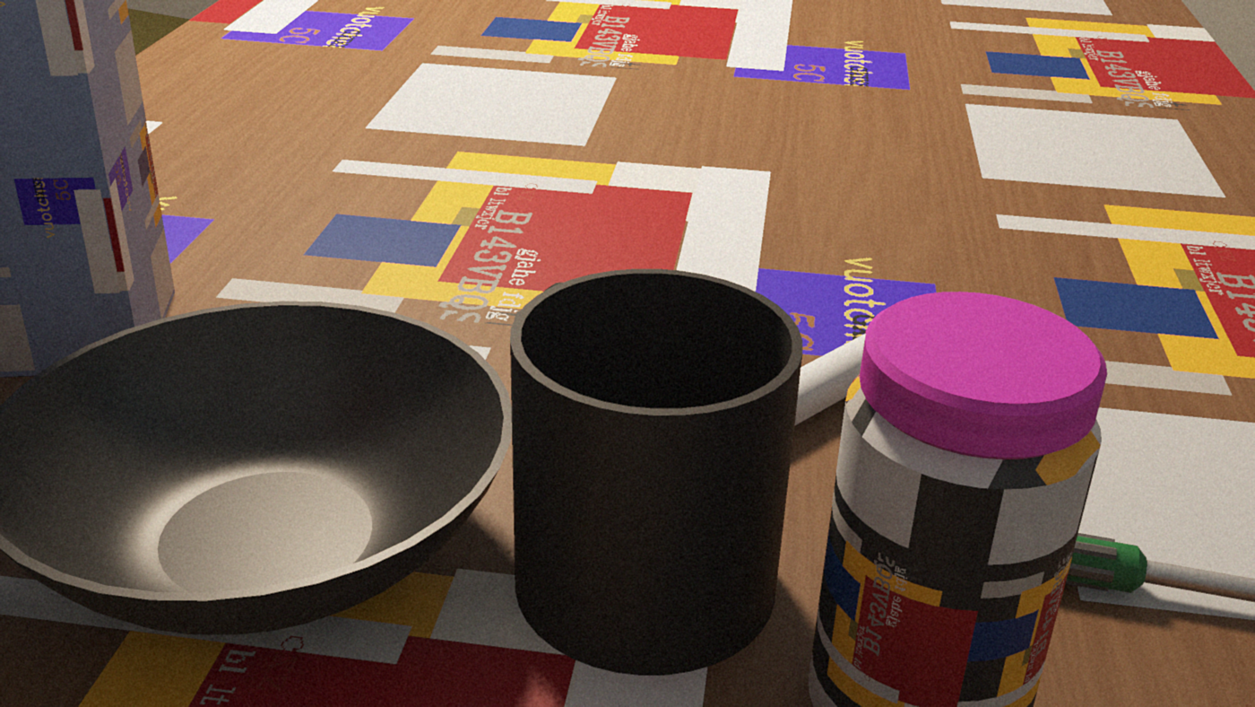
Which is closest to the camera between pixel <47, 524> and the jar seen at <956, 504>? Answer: the jar seen at <956, 504>
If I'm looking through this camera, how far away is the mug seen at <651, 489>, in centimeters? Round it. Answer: 34 cm
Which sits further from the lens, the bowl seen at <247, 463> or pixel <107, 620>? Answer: the bowl seen at <247, 463>
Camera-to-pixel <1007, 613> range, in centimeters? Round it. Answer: 31 cm
